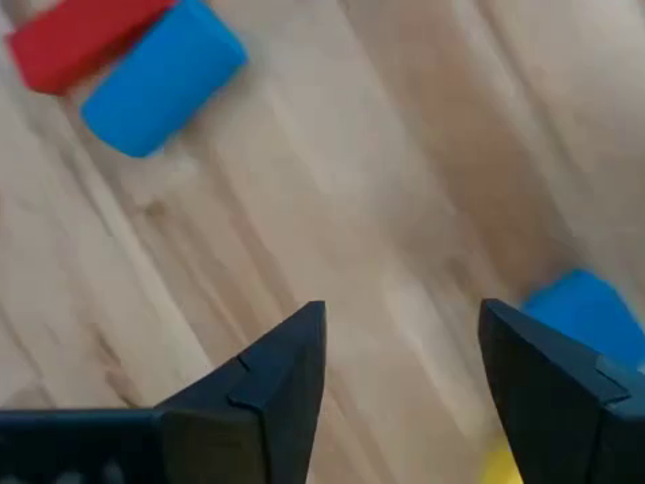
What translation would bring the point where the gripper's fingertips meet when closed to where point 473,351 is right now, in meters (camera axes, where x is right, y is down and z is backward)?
(0.042, 0.027, -0.068)

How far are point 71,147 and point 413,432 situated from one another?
20.5 centimetres

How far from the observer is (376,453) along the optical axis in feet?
0.636

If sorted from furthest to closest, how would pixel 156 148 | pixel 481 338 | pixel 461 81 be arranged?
pixel 156 148
pixel 461 81
pixel 481 338

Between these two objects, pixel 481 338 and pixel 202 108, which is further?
pixel 202 108

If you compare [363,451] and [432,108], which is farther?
[363,451]

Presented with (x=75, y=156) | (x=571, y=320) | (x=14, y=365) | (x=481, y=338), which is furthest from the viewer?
(x=14, y=365)

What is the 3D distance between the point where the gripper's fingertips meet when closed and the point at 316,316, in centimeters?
2.5

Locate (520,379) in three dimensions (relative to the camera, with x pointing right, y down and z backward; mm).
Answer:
(38, 26, -79)

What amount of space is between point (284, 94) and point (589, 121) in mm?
120

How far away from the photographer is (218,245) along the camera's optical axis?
0.201m

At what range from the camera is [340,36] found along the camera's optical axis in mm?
174

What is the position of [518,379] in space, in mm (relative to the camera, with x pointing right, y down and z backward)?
(37, 26, -80)

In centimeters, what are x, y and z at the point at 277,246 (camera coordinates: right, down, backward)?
(-1.9, 0.2, -19.4)

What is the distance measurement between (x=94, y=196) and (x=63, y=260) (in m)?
0.037

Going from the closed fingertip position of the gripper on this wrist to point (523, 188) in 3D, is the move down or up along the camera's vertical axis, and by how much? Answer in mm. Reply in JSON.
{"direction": "up", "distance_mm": 40}

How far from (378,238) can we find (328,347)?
0.177ft

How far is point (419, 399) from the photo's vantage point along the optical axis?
0.607 feet

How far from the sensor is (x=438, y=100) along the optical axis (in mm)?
167

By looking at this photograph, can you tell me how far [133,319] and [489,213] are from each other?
0.173 m

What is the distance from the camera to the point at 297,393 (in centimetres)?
7.6

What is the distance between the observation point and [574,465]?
6.3 centimetres

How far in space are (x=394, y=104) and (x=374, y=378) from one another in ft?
0.382

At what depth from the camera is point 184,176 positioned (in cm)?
20.1

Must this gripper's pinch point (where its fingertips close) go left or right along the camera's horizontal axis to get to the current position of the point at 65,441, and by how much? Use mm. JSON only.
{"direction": "left", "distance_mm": 42}

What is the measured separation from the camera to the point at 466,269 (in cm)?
17.2

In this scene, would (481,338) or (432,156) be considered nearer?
(481,338)
